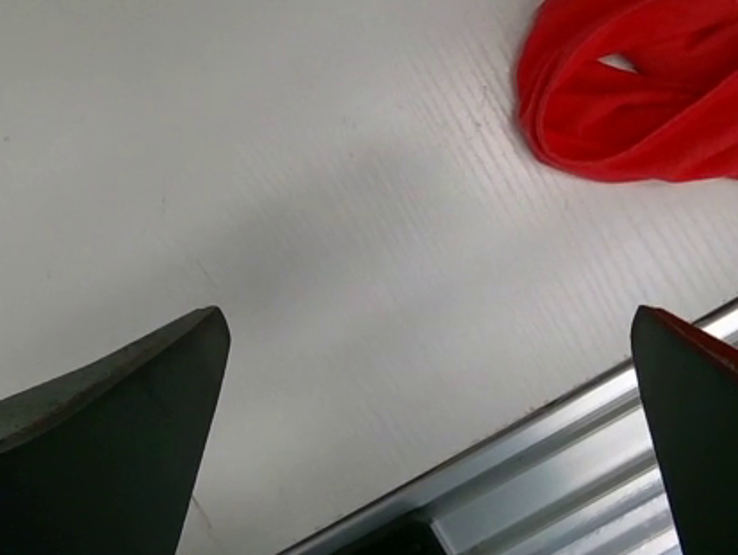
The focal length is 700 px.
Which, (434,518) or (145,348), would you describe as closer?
(145,348)

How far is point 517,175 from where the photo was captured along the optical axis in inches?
12.42

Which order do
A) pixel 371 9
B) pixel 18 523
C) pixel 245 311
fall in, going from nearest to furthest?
pixel 18 523 < pixel 371 9 < pixel 245 311

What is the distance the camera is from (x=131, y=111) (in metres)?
0.326

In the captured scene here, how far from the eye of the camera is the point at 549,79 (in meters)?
0.279

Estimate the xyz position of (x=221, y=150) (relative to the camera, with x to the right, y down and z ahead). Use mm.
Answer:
(-67, -58, 325)

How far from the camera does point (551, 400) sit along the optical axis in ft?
1.079

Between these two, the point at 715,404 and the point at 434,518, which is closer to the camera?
the point at 715,404

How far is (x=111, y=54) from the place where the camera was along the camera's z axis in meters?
0.323

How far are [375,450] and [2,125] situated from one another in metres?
0.228

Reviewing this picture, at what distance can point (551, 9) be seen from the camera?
286 mm

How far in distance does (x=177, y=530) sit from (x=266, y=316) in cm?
20.7

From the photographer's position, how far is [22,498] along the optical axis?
83mm

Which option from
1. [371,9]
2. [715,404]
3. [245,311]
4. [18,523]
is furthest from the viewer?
[245,311]

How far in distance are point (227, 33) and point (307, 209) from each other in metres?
0.087

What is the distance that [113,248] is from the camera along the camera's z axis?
1.100 ft

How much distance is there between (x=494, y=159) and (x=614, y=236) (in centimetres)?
6.6

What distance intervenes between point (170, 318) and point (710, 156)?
253 millimetres

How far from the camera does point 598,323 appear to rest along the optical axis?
1.057 feet

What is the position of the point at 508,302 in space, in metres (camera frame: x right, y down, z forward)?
(0.066, 0.012, 0.324)

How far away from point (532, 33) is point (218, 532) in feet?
0.904

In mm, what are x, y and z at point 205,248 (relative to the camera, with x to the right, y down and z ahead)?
(-75, -14, 332)

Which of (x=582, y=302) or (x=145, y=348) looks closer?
(x=145, y=348)
